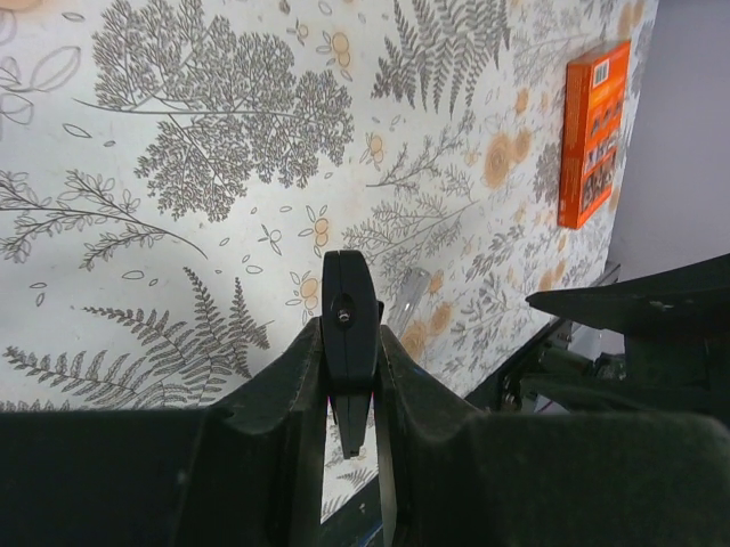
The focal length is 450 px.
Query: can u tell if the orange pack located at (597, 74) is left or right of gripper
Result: Right
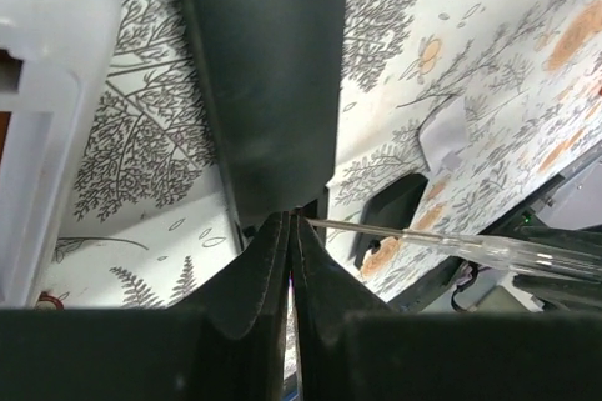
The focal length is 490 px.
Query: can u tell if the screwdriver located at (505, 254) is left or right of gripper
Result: Right
